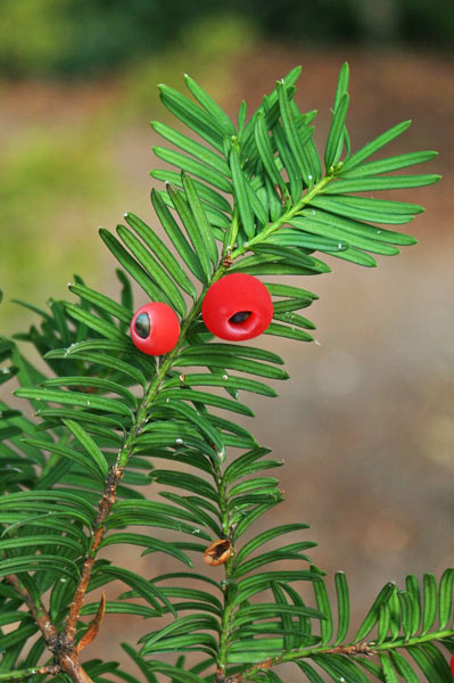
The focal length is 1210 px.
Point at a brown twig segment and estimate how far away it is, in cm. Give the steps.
Pixel: (92, 551)
Edge pixels: (67, 640), (115, 465)
Size in the image = √((115 - 67)² + (640 - 465)²) = 181 px
Actual size ≈ 2.9 cm
Depth = focal length · actual size / size in the image = 1210 · 2.9 / 181 = 19.4 cm
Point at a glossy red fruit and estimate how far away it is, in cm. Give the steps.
Pixel: (237, 307)
Edge pixels: (201, 315), (271, 299)
Size in the image = √((271 - 201)² + (315 - 299)²) = 72 px
Actual size ≈ 1.1 cm
Depth = focal length · actual size / size in the image = 1210 · 1.1 / 72 = 18.5 cm
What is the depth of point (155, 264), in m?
0.195
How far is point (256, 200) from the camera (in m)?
0.194
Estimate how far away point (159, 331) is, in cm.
18.6
